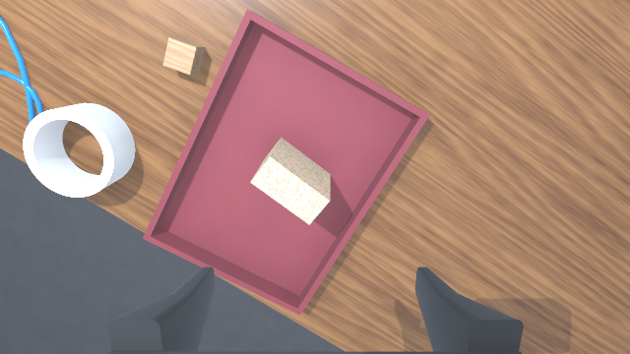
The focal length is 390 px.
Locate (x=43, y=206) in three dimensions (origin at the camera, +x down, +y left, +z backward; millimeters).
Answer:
(111, 1001, -1452)

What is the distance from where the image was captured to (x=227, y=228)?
0.49m

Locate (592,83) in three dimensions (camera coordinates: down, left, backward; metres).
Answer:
(-0.102, -0.299, -0.425)

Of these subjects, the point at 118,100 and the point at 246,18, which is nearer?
the point at 246,18

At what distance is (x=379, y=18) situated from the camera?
0.41 meters

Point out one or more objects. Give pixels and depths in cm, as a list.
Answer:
- box (293, 181): 37.5 cm
- block (183, 56): 40.4 cm
- tray (241, 135): 45.4 cm

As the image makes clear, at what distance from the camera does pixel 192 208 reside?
485 millimetres

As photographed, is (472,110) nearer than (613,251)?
Yes

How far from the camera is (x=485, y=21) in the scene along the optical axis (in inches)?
16.14

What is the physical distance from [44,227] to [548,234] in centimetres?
164.4

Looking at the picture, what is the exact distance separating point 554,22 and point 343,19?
0.22 metres

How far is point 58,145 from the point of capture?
0.46m

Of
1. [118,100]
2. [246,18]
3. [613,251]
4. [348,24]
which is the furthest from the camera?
[613,251]

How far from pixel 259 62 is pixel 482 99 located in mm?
249

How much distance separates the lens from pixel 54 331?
1625 mm

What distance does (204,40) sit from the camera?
0.43 meters

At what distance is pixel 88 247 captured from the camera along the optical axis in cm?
149.7

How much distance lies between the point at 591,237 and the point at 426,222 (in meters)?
0.20
